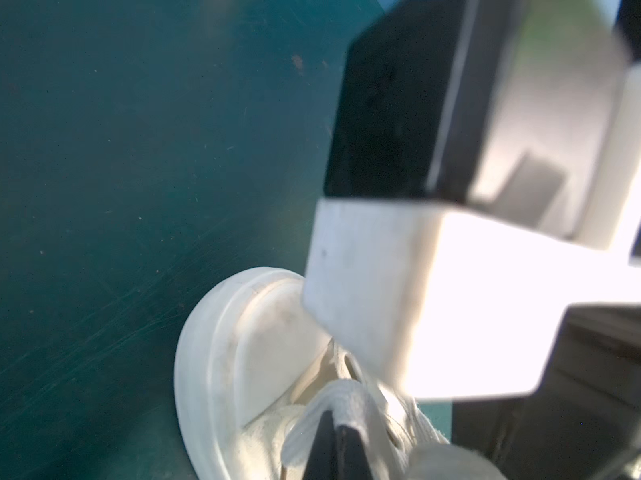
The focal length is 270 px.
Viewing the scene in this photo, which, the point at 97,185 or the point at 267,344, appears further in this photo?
the point at 97,185

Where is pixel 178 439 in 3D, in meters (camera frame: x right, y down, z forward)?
(-0.067, 0.088, 0.126)

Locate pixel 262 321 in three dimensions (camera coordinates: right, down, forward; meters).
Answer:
(-0.026, 0.035, 0.122)

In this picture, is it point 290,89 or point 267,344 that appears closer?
point 267,344

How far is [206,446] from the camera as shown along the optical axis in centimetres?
11.6

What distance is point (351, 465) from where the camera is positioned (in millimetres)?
63

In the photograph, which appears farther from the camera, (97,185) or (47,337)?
(97,185)

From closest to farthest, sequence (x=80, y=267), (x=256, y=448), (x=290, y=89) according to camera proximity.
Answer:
(x=256, y=448), (x=80, y=267), (x=290, y=89)

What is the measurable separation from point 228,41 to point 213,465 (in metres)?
0.264

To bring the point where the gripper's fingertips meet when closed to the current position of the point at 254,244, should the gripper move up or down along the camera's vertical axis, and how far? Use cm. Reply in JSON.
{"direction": "up", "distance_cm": 5.4}

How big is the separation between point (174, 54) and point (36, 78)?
7.7cm

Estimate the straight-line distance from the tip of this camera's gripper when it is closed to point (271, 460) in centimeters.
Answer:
4.3

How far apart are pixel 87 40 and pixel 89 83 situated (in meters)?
0.027

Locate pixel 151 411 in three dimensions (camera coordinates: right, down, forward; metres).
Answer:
(-0.078, 0.074, 0.125)

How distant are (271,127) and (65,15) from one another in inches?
4.70

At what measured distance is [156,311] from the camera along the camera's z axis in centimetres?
13.9

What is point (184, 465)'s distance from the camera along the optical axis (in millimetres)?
124

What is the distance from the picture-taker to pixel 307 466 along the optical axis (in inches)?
2.57

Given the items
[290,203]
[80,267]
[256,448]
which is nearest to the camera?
[256,448]

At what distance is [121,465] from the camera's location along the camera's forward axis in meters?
0.113

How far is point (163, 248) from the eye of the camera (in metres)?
0.151

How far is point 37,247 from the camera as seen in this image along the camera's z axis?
0.124m

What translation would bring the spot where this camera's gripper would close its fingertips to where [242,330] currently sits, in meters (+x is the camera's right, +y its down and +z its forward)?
(-0.039, -0.020, 0.029)

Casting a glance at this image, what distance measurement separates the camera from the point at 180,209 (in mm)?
163

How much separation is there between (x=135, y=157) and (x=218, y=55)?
0.353 ft

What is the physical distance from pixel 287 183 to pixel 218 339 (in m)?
0.126
